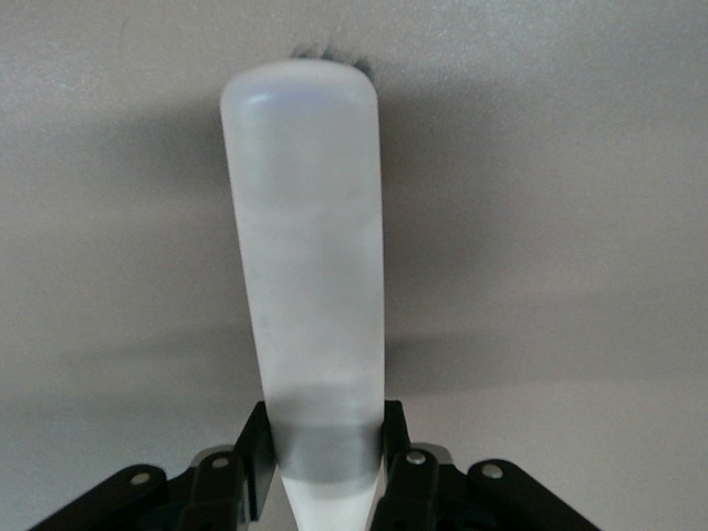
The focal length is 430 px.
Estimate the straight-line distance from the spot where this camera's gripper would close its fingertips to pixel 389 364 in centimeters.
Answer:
3.7

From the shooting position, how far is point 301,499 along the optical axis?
0.141 meters

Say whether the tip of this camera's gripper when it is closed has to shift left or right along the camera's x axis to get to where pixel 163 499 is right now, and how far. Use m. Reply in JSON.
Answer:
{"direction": "left", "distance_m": 0.038}

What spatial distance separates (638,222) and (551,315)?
4.6 centimetres

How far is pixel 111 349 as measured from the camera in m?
0.192

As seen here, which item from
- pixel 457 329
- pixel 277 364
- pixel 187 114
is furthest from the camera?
pixel 457 329

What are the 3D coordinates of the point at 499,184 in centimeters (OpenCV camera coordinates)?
(5.0, -2.9, 15.0)

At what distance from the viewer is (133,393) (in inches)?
7.94

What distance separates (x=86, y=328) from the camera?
7.41 inches

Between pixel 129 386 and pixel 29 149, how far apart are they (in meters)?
0.110

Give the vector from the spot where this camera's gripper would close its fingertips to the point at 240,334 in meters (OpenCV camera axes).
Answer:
(-0.039, -0.031, 0.019)

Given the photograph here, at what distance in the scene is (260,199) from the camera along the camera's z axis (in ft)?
0.357

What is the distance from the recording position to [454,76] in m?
0.137

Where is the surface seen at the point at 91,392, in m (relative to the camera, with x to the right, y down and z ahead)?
(-0.128, 0.060, 0.204)

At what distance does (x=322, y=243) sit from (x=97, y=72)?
10.5 cm

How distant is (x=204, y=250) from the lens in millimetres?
168

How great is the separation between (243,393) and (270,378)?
0.252 feet

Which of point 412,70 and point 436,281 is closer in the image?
point 412,70

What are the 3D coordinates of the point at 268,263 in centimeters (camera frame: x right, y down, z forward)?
(-2.4, -0.1, 11.5)

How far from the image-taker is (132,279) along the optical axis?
17.6 centimetres

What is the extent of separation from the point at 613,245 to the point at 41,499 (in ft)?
1.038

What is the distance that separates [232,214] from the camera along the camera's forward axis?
161mm

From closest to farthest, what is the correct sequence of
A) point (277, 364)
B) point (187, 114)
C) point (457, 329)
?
point (277, 364) → point (187, 114) → point (457, 329)

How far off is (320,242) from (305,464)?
0.236 feet

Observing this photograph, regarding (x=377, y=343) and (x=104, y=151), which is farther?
(x=104, y=151)

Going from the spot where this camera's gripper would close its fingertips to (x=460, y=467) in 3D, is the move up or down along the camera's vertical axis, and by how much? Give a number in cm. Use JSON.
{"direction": "down", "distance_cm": 3.7}
